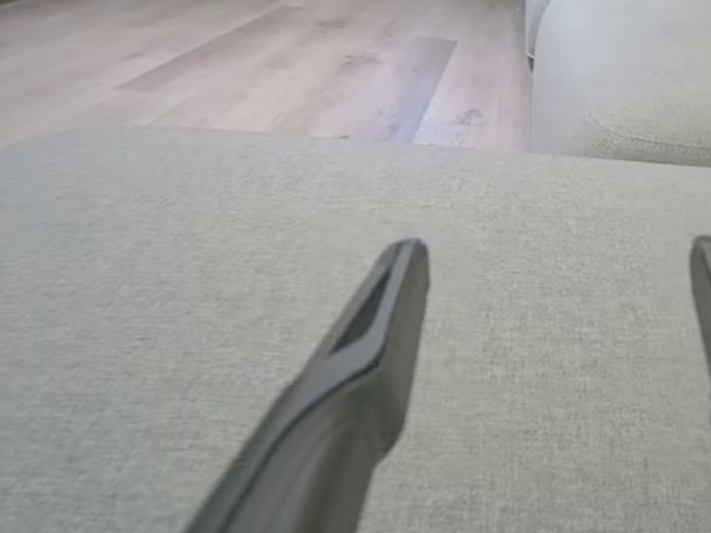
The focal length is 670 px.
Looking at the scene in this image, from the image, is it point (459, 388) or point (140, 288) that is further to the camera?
point (140, 288)

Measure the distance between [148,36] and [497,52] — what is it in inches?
42.70

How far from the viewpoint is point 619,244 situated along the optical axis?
0.331 meters

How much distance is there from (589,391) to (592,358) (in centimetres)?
1.9

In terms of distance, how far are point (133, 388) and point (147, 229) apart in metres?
0.121

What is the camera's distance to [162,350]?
28.6 cm

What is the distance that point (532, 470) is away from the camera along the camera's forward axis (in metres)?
0.221

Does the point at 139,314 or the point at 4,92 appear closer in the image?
the point at 139,314

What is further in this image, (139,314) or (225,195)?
(225,195)

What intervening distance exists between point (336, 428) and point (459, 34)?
8.431 ft

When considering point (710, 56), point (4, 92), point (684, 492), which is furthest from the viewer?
point (4, 92)

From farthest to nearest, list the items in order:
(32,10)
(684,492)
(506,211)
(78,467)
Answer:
(32,10) > (506,211) > (78,467) > (684,492)

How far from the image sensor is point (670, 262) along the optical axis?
314 millimetres

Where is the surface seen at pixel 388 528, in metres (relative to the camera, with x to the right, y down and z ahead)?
(0.011, 0.078, 0.211)

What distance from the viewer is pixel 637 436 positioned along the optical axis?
0.226 m

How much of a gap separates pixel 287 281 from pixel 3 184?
0.687ft

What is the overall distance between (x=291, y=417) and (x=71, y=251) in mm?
305

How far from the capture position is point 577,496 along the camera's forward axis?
8.32 inches

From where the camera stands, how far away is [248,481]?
7.0cm

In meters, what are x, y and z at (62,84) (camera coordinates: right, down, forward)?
(-0.675, -0.439, 1.795)

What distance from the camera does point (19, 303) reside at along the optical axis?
12.65 inches

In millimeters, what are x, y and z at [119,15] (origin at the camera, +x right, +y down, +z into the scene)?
(-769, -847, 2466)

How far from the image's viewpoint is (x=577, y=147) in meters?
0.690
